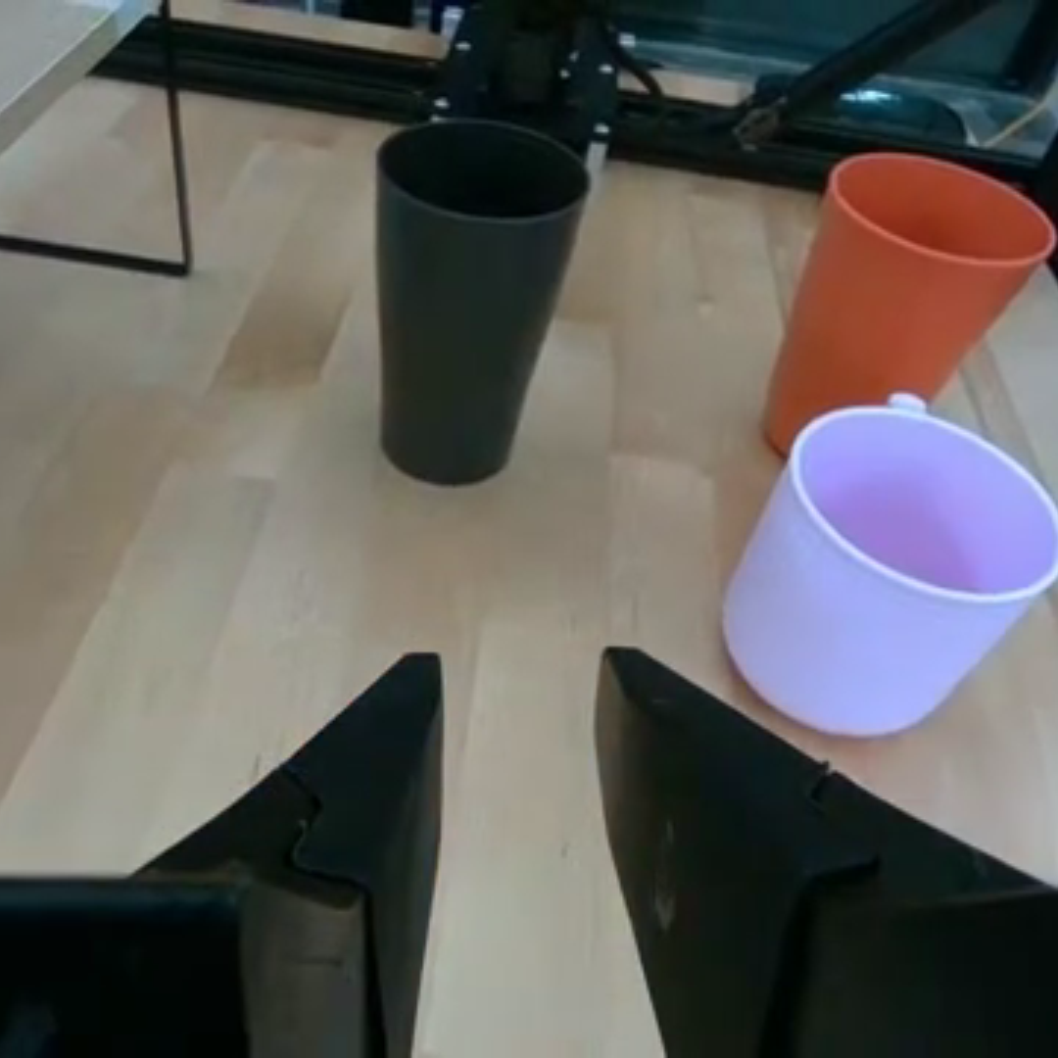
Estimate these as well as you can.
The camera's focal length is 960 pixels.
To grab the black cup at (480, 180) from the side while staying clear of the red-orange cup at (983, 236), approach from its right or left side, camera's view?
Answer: left
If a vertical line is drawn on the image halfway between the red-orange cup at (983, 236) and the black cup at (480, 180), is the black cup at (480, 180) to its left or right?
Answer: left
